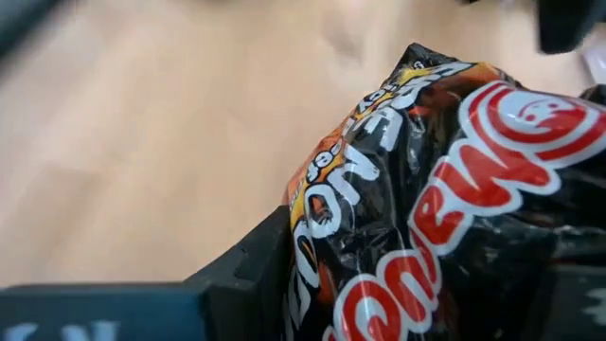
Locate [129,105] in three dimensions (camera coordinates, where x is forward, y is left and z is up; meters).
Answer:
(0.203, 0.115, 0.043)

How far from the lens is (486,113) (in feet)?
0.218

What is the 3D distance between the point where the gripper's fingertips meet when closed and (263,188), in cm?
9.1

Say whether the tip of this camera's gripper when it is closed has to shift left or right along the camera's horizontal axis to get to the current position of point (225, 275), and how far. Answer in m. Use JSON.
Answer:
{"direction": "left", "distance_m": 0.025}

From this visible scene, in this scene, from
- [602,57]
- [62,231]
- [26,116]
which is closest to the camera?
[62,231]

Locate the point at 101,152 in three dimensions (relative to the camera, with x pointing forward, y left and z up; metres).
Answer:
(0.183, 0.120, 0.010)

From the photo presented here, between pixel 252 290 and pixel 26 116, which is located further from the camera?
pixel 26 116

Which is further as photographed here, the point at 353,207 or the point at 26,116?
the point at 26,116

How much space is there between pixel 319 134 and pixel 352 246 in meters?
0.159

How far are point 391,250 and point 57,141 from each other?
205 mm

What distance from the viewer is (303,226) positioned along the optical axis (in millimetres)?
82

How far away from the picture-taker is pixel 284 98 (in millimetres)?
232

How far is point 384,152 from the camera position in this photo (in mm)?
77

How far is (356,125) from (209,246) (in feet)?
0.387

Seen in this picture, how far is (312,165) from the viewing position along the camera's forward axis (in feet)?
0.302

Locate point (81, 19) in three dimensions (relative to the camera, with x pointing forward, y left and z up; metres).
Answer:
(0.231, 0.167, 0.115)

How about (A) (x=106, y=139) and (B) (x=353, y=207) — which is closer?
(B) (x=353, y=207)

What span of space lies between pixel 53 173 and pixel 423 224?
19.8 cm

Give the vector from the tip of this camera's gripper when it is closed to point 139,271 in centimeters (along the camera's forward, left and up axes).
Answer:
(4.7, 9.4, -3.3)

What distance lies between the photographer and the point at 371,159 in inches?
3.06

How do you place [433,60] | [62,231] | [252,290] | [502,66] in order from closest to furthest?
[252,290] → [433,60] → [62,231] → [502,66]

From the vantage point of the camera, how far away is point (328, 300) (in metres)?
0.069

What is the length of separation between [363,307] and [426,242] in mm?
19

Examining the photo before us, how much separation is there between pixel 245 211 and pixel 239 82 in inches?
4.05

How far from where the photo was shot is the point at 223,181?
190 millimetres

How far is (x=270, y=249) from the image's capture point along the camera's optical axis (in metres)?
0.071

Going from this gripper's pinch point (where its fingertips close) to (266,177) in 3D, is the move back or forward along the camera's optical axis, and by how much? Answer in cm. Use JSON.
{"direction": "forward", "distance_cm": 8.8}
